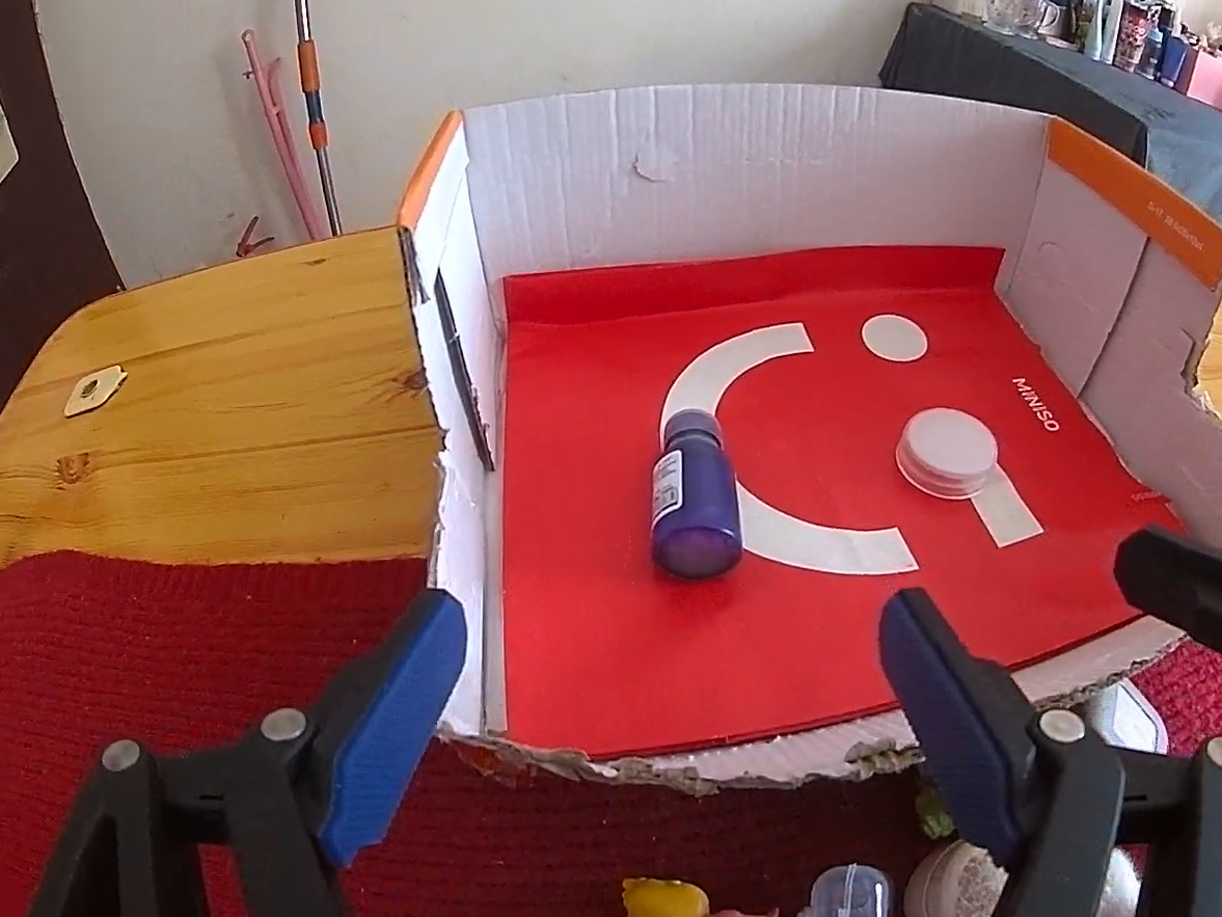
Query: What's farther from the viewpoint: the box seen at (1111,271) or the red knitted cloth?
Result: The box is more distant.
Query: How far off is the purple bottle from whoever took this picture? Report lengths in centimeters. Round it.
Result: 19 cm or so.
Query: Tell me if the purple bottle would slide into a 4 cm opening without touching the sides. Answer yes or no.
Result: Yes.
